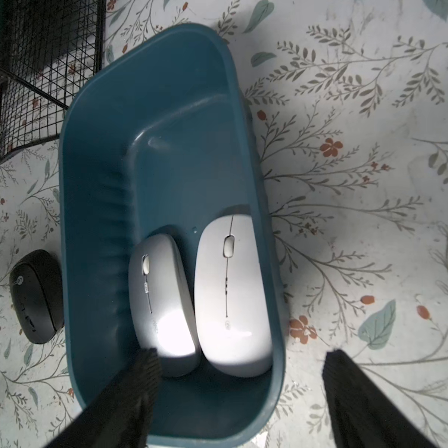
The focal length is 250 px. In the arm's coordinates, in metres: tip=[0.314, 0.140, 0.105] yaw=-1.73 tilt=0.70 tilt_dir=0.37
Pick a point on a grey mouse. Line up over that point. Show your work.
Grey mouse: pixel (161, 301)
Going straight down, the gripper lands at: (273, 334)
Error right in the picture ≈ -0.106 m
Error up in the picture ≈ 0.002 m
Picture right, in the arm's axes = (cos(yaw), sin(yaw)) = (cos(-1.73), sin(-1.73)) = (-0.159, -0.987)
Picture up, in the arm's axes = (-sin(yaw), cos(yaw)) = (0.987, -0.159)
Move = error right × picture right + error up × picture up = -0.106 × (-0.159, -0.987) + 0.002 × (0.987, -0.159) = (0.019, 0.104) m
Goal = tip + move = (0.314, 0.140) + (0.019, 0.104) = (0.333, 0.244) m
Distance to move = √(0.019² + 0.104²) = 0.106 m
Already lined up (within 0.02 m)? 0.106 ≥ 0.02, so no
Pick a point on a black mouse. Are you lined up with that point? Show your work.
Black mouse: pixel (36, 282)
Going straight down, the gripper lands at: (273, 334)
Error right in the picture ≈ -0.279 m
Error up in the picture ≈ 0.008 m
Picture right, in the arm's axes = (cos(yaw), sin(yaw)) = (cos(-1.73), sin(-1.73)) = (-0.159, -0.987)
Picture up, in the arm's axes = (-sin(yaw), cos(yaw)) = (0.987, -0.159)
Move = error right × picture right + error up × picture up = -0.279 × (-0.159, -0.987) + 0.008 × (0.987, -0.159) = (0.052, 0.274) m
Goal = tip + move = (0.314, 0.140) + (0.052, 0.274) = (0.366, 0.414) m
Distance to move = √(0.052² + 0.274²) = 0.279 m
Lined up (within 0.02 m)? 0.279 ≥ 0.02, so no
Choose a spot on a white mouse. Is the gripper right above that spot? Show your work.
White mouse: pixel (230, 304)
Going straight down, the gripper lands at: (273, 334)
Error right in the picture ≈ -0.041 m
Error up in the picture ≈ 0.007 m
Picture right, in the arm's axes = (cos(yaw), sin(yaw)) = (cos(-1.73), sin(-1.73)) = (-0.159, -0.987)
Picture up, in the arm's axes = (-sin(yaw), cos(yaw)) = (0.987, -0.159)
Move = error right × picture right + error up × picture up = -0.041 × (-0.159, -0.987) + 0.007 × (0.987, -0.159) = (0.013, 0.039) m
Goal = tip + move = (0.314, 0.140) + (0.013, 0.039) = (0.327, 0.179) m
Distance to move = √(0.013² + 0.039²) = 0.041 m
Lined up (within 0.02 m)? 0.041 ≥ 0.02, so no
